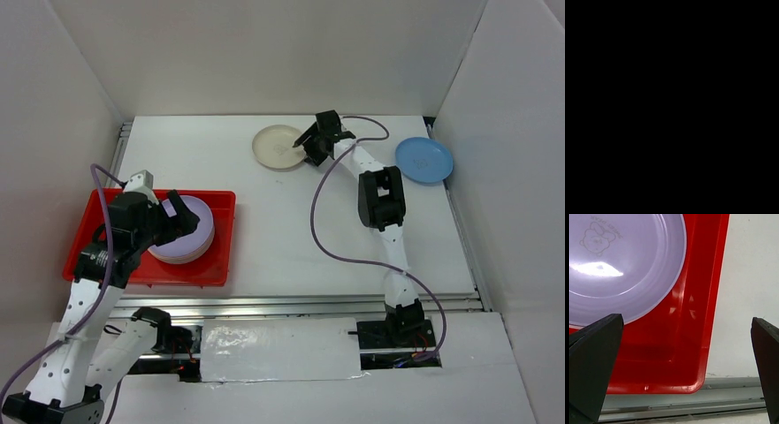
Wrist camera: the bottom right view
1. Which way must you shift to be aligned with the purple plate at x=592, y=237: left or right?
left
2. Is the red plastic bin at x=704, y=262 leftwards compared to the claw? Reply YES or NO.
NO
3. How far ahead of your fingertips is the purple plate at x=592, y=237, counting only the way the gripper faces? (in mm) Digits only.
142
